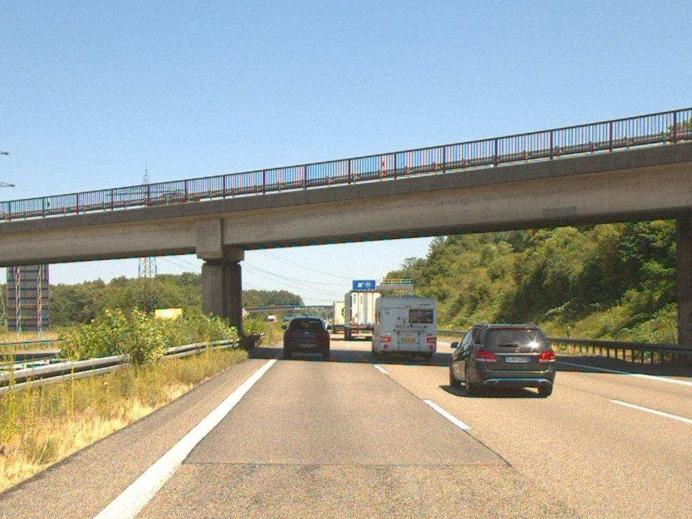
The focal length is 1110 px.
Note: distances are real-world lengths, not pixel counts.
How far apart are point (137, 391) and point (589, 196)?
66.7ft

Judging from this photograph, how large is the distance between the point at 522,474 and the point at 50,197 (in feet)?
150

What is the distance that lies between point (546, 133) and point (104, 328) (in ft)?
60.0

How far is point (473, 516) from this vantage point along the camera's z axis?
28.9 ft

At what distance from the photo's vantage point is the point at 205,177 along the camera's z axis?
160ft

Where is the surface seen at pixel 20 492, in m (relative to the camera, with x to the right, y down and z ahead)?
(-2.89, 1.97, 9.75)

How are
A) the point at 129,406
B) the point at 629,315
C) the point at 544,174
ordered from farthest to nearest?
the point at 629,315
the point at 544,174
the point at 129,406

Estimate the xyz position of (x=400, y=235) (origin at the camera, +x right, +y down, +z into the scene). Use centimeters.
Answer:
(250, -105, 5162)

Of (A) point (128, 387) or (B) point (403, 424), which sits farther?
(A) point (128, 387)

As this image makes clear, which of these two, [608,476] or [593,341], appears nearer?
[608,476]

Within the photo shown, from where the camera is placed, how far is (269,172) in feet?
152

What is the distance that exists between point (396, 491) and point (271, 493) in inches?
46.0

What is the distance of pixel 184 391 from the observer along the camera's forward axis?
23.7m

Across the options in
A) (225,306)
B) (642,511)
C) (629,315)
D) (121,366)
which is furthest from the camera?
(629,315)

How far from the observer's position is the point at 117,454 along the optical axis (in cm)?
1265

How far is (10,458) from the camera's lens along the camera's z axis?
11.0 m

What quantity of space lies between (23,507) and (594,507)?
186 inches

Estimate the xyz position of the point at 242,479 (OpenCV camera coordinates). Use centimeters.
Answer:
(-100, 203, 1064)

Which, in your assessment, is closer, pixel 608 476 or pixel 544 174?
pixel 608 476

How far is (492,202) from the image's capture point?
39781 mm

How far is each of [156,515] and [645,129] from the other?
2939 cm

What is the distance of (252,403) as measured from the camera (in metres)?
20.9

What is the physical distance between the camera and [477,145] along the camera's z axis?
131 ft
